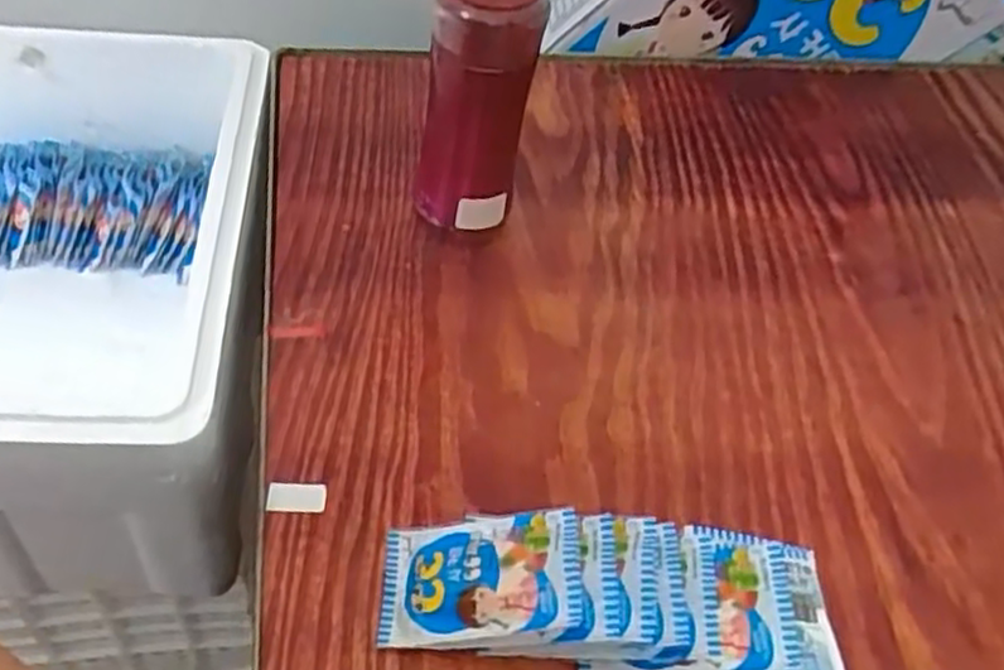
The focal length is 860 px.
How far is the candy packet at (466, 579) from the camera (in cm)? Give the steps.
Edge pixels: (381, 590), (581, 575)
Real size ≈ 10.2 cm
Size in pixels = √((581 - 381)² + (590 - 575)²) = 201 px
Distance = focal length · real size / size in pixels = 860 · 10.2 / 201 = 43.6 cm
